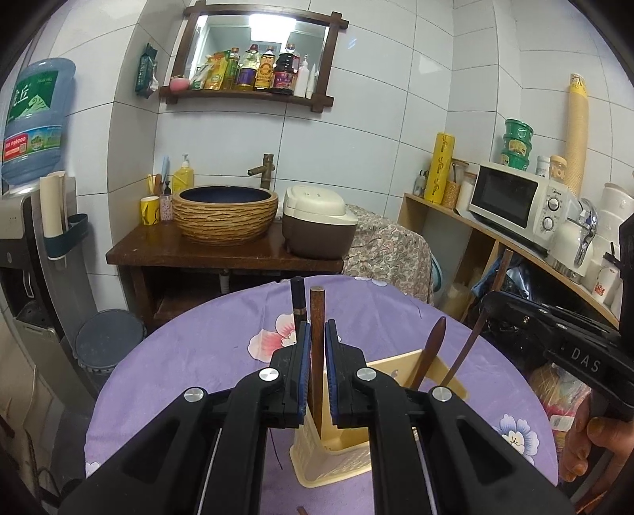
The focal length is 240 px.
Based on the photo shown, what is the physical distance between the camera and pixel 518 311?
0.381 feet

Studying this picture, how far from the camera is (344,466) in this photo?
159 millimetres

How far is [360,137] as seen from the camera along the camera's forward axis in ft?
3.425

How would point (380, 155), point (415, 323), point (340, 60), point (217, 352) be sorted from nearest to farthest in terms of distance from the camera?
point (217, 352)
point (415, 323)
point (340, 60)
point (380, 155)

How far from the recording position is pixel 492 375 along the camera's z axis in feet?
1.189

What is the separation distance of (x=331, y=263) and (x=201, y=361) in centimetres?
51.4

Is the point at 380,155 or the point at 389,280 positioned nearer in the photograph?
the point at 389,280

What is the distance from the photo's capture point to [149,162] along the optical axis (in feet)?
2.620

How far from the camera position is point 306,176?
1077 millimetres

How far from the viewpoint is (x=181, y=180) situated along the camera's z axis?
2.826 ft

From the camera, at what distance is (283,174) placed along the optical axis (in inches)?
41.18

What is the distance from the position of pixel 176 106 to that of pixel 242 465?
47.32 inches

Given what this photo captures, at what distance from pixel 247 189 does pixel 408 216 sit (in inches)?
34.14

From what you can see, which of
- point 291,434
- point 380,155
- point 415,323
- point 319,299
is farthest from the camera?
point 380,155

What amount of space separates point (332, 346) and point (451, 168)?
124.1 cm

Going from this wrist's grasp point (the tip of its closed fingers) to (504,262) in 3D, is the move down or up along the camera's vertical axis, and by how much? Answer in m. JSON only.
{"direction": "up", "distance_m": 0.037}

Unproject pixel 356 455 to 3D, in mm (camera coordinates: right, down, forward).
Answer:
(28, 139, 137)

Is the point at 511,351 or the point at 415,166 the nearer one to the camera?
the point at 511,351

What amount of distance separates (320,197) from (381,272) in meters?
0.318

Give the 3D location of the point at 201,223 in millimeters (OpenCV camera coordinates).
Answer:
(-342, -124, 647)

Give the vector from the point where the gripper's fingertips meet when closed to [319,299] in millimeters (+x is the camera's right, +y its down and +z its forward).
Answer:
(1, -17, -2)

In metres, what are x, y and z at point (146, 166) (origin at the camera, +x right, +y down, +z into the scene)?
(-0.730, -0.424, 0.784)

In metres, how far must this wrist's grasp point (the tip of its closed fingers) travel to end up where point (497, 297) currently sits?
0.127

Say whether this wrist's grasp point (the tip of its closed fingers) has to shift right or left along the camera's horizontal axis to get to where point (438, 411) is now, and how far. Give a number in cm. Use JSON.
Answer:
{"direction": "right", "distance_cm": 3.6}

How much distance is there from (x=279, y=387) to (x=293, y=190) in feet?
2.414

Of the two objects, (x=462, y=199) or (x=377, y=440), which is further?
(x=462, y=199)

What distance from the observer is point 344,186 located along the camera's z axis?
3.758ft
